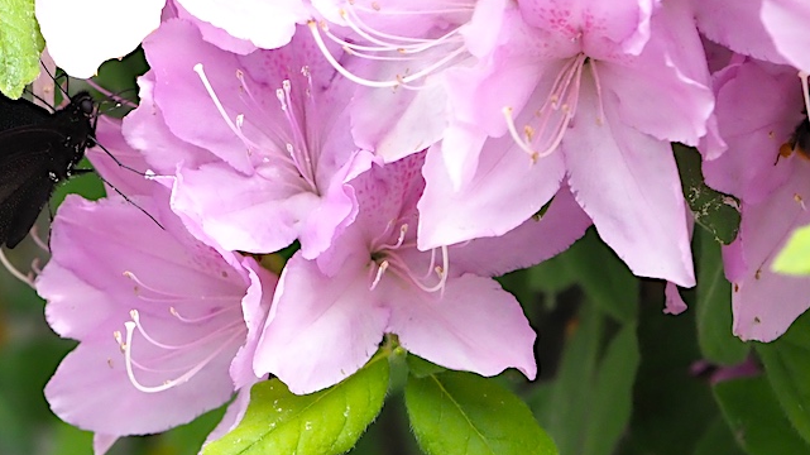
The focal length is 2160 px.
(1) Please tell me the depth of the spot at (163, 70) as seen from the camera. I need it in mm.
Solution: Roughly 381 mm.
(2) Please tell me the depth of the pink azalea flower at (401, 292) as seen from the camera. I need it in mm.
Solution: Roughly 393 mm.
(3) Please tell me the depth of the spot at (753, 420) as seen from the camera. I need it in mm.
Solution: Roughly 446 mm.
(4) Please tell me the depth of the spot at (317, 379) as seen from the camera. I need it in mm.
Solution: Roughly 374 mm.
